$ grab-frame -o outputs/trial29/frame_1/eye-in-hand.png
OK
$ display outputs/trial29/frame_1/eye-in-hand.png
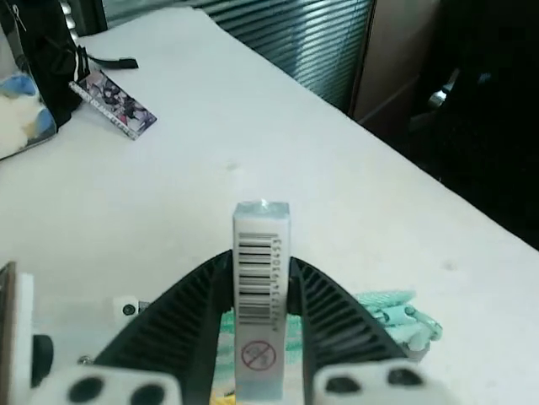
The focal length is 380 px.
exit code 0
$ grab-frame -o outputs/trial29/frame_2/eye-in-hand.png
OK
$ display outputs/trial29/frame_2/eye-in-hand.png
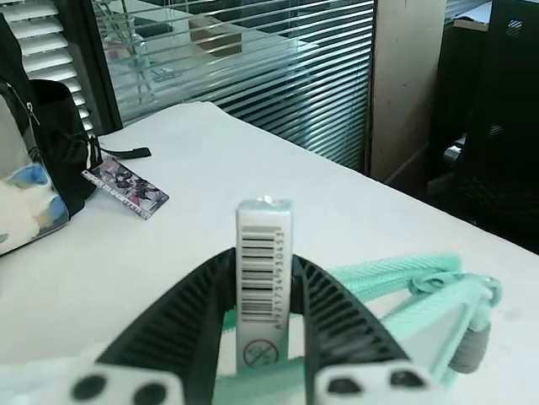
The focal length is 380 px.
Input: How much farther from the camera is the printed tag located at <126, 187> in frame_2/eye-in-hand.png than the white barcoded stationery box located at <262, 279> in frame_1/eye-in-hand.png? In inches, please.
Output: 13.7
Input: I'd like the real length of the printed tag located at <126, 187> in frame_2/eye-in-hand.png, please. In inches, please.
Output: 3.7
